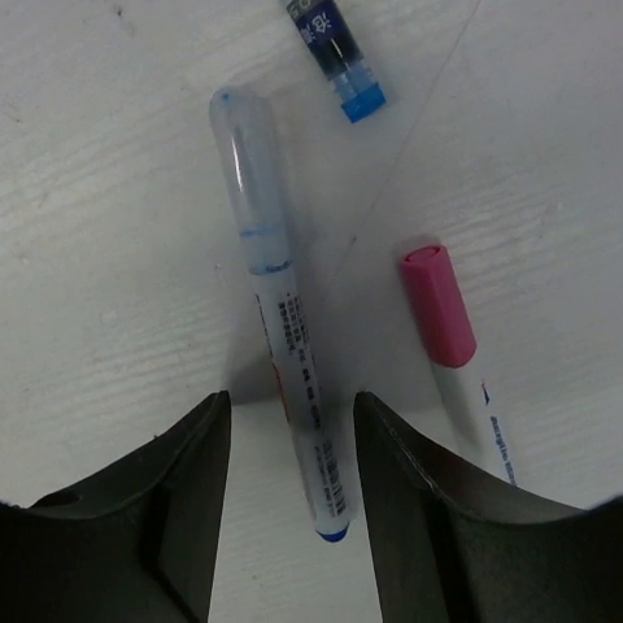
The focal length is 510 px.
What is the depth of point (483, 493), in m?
0.075
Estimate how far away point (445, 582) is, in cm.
6.3
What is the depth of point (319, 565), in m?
0.181
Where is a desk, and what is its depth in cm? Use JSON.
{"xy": [13, 260], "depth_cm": 14.3}
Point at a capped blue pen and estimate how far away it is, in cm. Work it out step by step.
Position in the image: (292, 351)
Endpoints: (232, 86), (344, 535)
Size in the image = √((344 - 232)² + (535 - 86)²) = 463 px
Actual size ≈ 13.5 cm
Distance = focal length × actual size / size in the image = 510 × 13.5 / 463 = 14.9 cm
